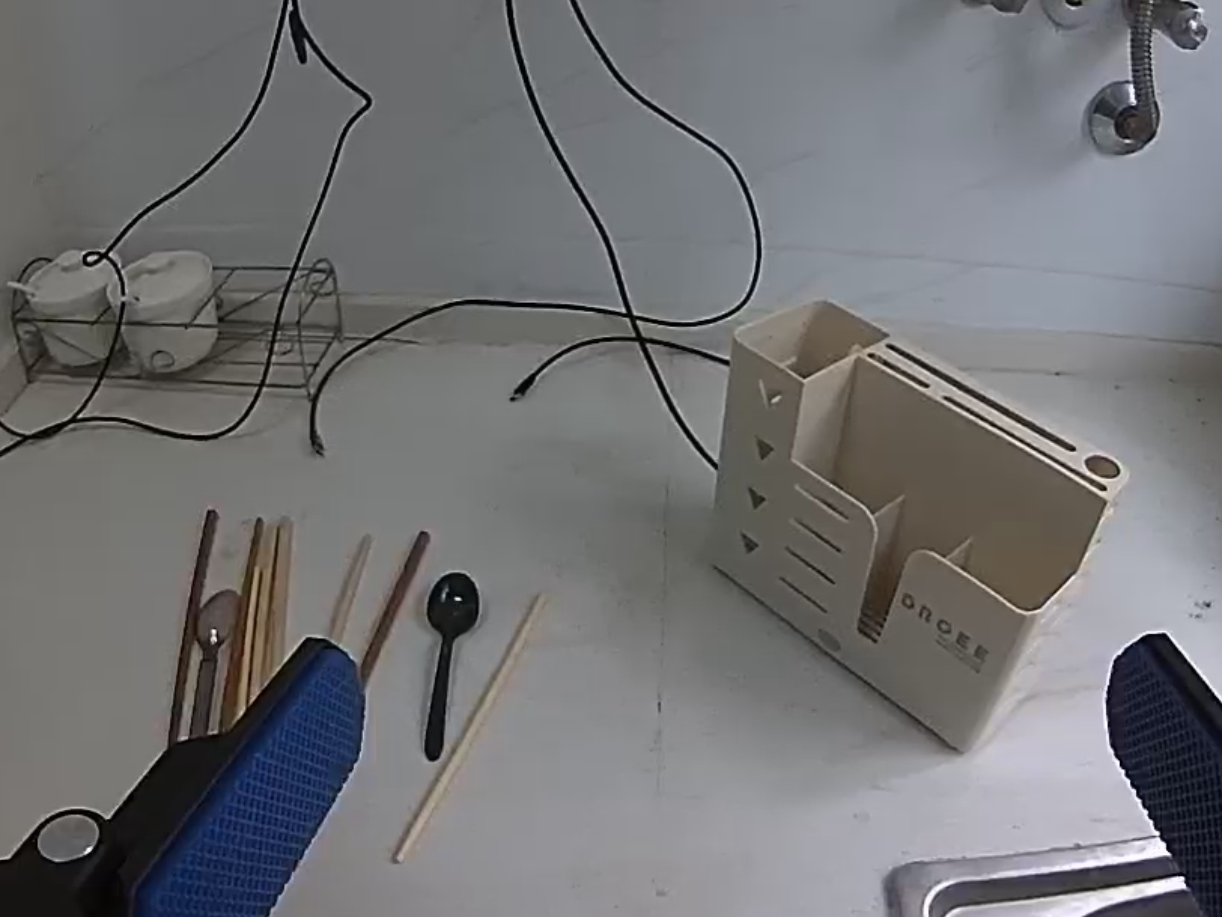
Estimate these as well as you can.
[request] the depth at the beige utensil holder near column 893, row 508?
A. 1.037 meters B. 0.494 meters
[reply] B.
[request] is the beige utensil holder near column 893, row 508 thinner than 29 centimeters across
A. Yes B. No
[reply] A.
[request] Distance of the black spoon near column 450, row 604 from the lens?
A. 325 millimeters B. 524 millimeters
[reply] B.
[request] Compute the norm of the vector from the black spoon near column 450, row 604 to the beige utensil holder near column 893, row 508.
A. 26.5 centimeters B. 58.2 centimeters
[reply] A.
